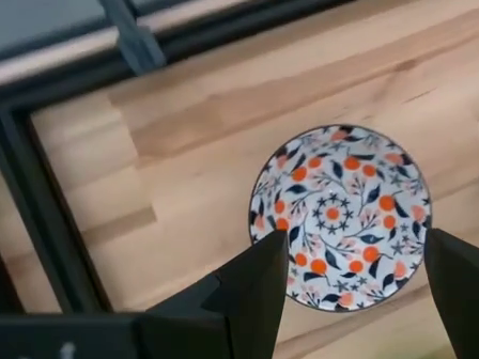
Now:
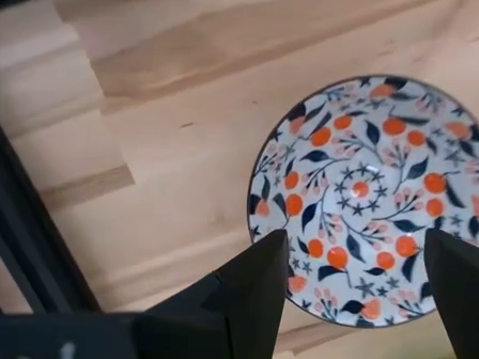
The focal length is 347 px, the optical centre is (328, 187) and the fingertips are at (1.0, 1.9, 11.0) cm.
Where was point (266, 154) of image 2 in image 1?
[261, 181]
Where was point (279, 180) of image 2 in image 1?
[271, 204]
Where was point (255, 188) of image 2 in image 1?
[254, 206]
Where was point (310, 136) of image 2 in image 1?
[291, 172]
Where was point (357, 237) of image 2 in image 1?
[333, 251]
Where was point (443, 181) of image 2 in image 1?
[392, 200]
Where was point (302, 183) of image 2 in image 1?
[287, 210]
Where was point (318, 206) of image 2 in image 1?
[300, 228]
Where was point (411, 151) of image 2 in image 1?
[367, 181]
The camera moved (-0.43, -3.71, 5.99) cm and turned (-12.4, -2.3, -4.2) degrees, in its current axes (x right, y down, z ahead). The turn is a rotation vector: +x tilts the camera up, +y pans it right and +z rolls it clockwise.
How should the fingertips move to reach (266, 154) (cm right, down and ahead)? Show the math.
Match in image 1: (261, 181)
Lens distortion: small
Corrected for the turn = (261, 181) rotated by (12.4, 2.3, 4.2) degrees = (277, 100)
Disparity in y = 100 − 154 = -54 px
Pixels from centre = 100 − 187 = -87 px
Depth = (focal length × move down − pixels from centre × move ahead) ÷ disparity = (347 × (-3.71) − (-87) × 5.99) ÷ (-54) = (-1287.37 − (-521.13)) ÷ (-54) = -766.24 ÷ (-54) = 14.2 cm
Right of the camera = (x − centre x) × depth ÷ focal length = (266 − 328) × 14.2 ÷ 347 = -2.5 cm
Down from the camera = (y − centre y) × depth ÷ focal length = (154 − 187) × 14.2 ÷ 347 = -1.4 cm
From the fingertips = (right, down, depth) − fingertips = (-2.5, -1.4, 14.2) − (1.0, 1.9, 11.0) = (-3.5, -3.3, 3.2) cm
Between the fingers? no
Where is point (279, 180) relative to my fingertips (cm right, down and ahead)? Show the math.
Match in image 1: (271, 204)
Lens distortion: small
Corrected for the turn = (271, 204) rotated by (12.4, 2.3, 4.2) degrees = (286, 125)
Disparity in y = 125 − 180 = -55 px
Pixels from centre = 125 − 187 = -62 px
Depth = (focal length × move down − pixels from centre × move ahead) ÷ disparity = (347 × (-3.71) − (-62) × 5.99) ÷ (-55) = (-1287.37 − (-371.38)) ÷ (-55) = -915.99 ÷ (-55) = 16.7 cm
Right of the camera = (x − centre x) × depth ÷ focal length = (279 − 328) × 16.7 ÷ 347 = -2.4 cm
Down from the camera = (y − centre y) × depth ÷ focal length = (180 − 187) × 16.7 ÷ 347 = -0.3 cm
From the fingertips = (right, down, depth) − fingertips = (-2.4, -0.3, 16.7) − (1.0, 1.9, 11.0) = (-3.4, -2.2, 5.7) cm
Between the fingers? no
